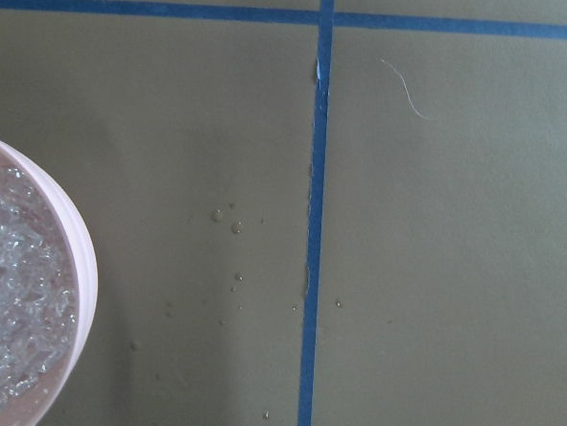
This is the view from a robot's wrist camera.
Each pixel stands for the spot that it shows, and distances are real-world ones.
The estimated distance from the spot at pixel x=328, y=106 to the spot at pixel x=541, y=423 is 29.0 cm.
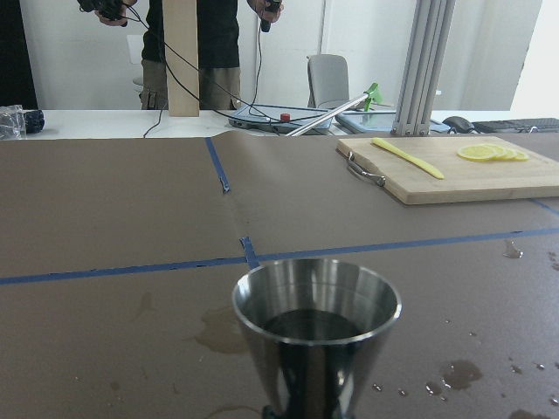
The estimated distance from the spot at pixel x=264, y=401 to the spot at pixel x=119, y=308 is 13.4 cm.
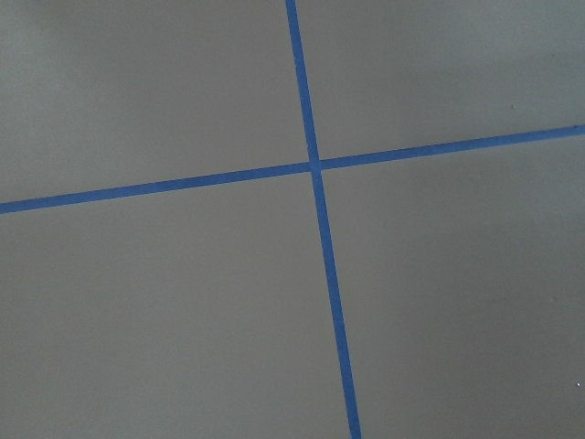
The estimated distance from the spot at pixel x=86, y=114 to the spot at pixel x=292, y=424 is 35.5 cm.
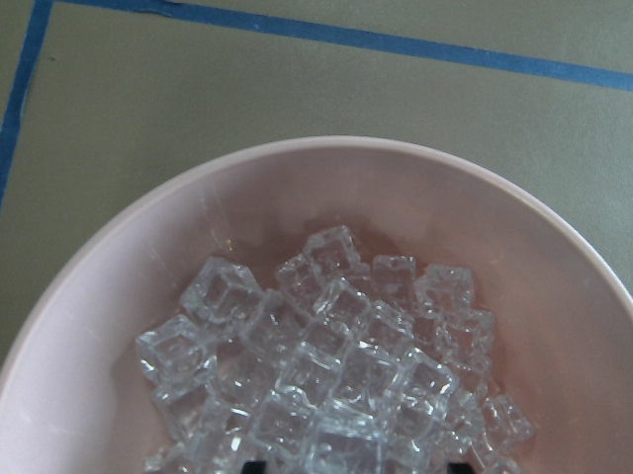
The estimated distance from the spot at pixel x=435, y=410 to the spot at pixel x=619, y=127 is 19.0 cm.
